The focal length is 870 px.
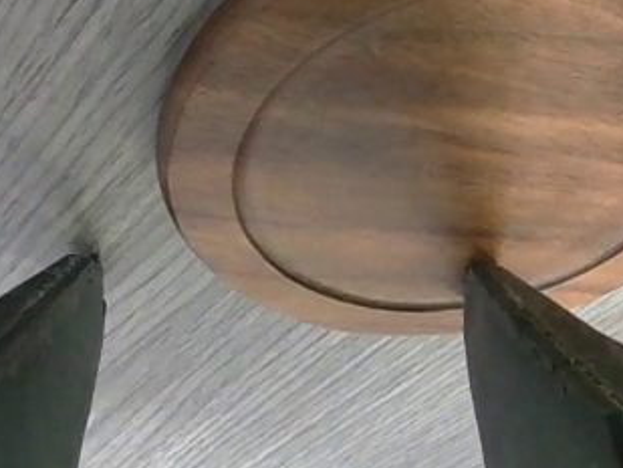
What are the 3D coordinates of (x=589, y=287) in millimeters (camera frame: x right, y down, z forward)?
(49, 9, 156)

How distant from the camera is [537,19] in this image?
0.11 m

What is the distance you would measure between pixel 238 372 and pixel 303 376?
0.01 metres

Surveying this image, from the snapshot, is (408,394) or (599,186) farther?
(408,394)

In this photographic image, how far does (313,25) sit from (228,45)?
0.01 metres

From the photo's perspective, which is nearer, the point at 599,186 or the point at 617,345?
the point at 617,345

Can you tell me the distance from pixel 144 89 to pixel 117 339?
0.218ft

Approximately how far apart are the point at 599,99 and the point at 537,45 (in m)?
0.01

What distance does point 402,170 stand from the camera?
12.8 cm

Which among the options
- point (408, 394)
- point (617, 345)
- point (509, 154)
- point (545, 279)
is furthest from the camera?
point (408, 394)

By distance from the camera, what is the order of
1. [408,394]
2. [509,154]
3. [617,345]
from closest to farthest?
1. [617,345]
2. [509,154]
3. [408,394]

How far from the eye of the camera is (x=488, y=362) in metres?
0.13

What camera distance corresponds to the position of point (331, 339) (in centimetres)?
17.6

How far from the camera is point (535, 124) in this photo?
0.12m

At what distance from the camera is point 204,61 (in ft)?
0.36

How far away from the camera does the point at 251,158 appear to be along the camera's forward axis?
0.12 metres

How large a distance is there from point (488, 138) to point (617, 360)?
0.04 meters

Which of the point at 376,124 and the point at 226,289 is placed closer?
the point at 376,124

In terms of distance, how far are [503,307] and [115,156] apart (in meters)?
0.06

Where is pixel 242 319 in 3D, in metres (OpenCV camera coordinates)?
(-0.013, 0.016, 0.169)

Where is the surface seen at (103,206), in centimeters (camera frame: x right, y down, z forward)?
(-3.3, -0.4, 13.9)

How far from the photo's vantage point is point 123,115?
0.12 metres

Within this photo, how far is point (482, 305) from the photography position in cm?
13.1
